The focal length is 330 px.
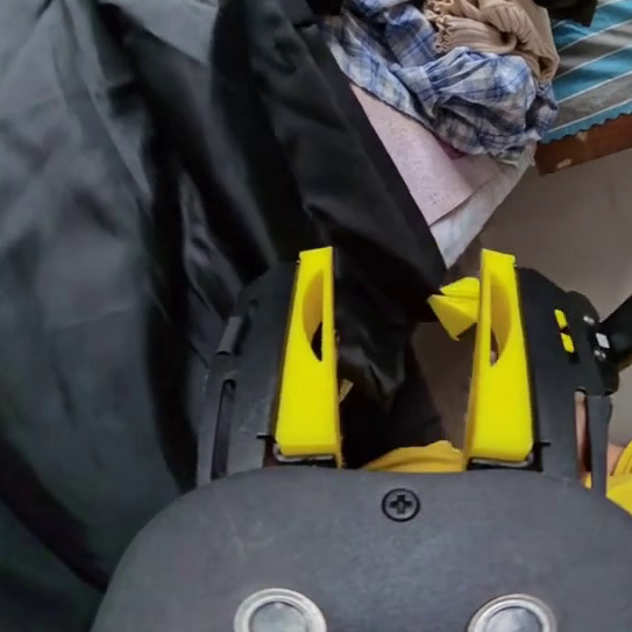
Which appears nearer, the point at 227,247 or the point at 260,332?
the point at 260,332

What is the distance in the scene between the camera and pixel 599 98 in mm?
552

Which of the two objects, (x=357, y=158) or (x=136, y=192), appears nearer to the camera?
(x=136, y=192)

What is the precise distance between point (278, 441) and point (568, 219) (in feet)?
6.13

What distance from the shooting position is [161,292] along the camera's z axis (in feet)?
0.47

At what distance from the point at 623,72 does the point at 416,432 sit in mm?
1096

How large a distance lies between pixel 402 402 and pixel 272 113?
451 mm

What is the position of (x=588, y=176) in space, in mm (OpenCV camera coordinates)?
(1314, -648, 1115)

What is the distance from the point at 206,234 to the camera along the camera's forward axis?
16.1 cm

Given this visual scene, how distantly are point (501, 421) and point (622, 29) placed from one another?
1158mm

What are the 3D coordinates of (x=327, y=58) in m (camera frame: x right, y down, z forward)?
(-0.001, -0.194, 0.201)

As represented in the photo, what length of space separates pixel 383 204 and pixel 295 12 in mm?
164

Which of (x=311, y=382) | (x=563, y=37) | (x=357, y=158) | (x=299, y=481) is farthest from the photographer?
(x=563, y=37)

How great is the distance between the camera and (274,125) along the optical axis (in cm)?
18.1

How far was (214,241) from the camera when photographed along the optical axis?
6.44 inches

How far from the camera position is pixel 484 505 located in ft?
0.15

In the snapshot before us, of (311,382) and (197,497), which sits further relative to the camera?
(311,382)

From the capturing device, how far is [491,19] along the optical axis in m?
0.26

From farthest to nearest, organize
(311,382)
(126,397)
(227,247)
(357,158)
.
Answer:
(357,158) → (227,247) → (126,397) → (311,382)

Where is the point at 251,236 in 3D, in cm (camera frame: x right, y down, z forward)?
(-3.5, -4.1, 17.1)

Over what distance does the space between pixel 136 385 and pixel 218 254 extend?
7.4cm

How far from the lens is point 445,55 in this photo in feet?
0.89

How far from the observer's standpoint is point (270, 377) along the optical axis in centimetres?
8.3
